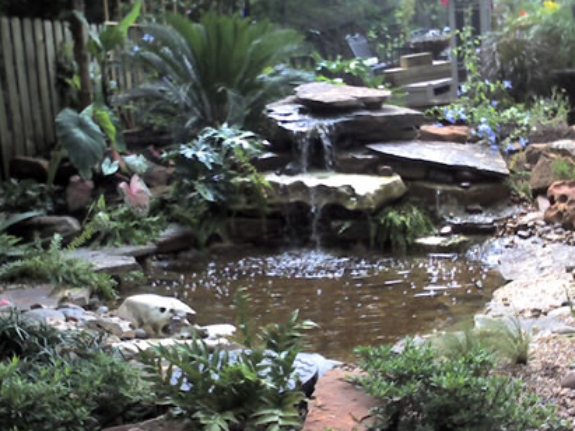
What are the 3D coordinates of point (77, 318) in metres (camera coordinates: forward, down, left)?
(3.96, 0.53, 1.07)

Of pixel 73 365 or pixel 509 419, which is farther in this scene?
pixel 73 365

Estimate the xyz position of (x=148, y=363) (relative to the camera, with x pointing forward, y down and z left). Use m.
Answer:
(2.59, 0.49, 0.46)

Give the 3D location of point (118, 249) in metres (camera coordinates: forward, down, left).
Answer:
(5.55, 0.24, 1.21)

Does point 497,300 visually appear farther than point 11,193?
No

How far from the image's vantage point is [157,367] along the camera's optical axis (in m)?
2.59

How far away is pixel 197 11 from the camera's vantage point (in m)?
11.4

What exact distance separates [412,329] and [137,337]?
1.42 metres

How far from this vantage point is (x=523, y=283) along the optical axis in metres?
4.48

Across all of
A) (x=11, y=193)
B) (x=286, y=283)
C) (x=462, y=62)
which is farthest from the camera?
(x=462, y=62)

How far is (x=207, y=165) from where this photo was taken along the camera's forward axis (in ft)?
20.1

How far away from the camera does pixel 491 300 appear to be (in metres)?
4.44

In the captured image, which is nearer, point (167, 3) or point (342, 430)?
point (342, 430)

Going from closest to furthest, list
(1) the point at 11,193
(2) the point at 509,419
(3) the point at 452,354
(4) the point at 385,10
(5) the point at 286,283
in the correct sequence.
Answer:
(2) the point at 509,419 → (3) the point at 452,354 → (5) the point at 286,283 → (1) the point at 11,193 → (4) the point at 385,10

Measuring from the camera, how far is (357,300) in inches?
183

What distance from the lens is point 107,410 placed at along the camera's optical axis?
2.59m

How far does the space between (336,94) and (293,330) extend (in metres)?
4.60

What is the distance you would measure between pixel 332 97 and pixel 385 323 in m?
3.15

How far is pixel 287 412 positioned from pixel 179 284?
114 inches

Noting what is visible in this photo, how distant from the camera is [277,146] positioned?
273 inches

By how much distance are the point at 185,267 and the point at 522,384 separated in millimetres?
3315

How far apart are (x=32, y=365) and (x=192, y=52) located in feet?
16.0

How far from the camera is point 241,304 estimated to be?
269cm
